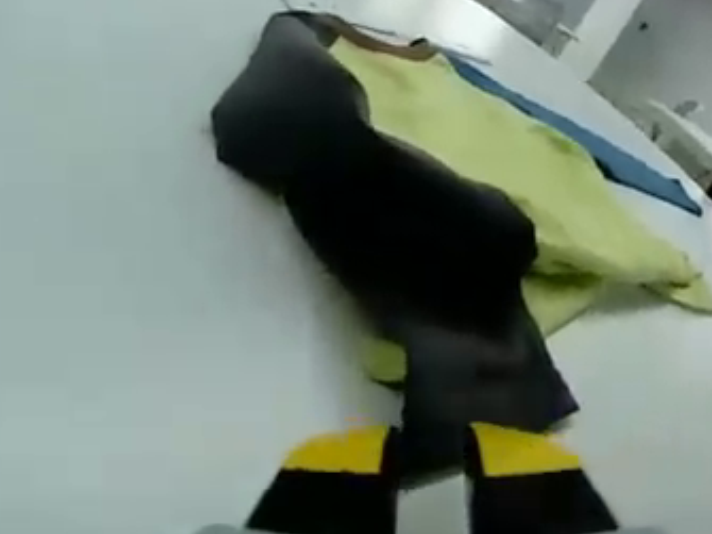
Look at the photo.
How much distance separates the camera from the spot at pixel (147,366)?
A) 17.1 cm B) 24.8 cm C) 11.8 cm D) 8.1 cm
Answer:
C
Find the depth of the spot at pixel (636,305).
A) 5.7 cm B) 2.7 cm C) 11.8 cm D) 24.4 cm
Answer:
D
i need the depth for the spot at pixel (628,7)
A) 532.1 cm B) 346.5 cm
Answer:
B
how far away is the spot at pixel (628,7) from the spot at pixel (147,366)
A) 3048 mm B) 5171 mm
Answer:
B
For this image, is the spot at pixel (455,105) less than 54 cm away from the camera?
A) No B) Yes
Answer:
B
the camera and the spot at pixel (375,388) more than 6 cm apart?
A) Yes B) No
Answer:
A
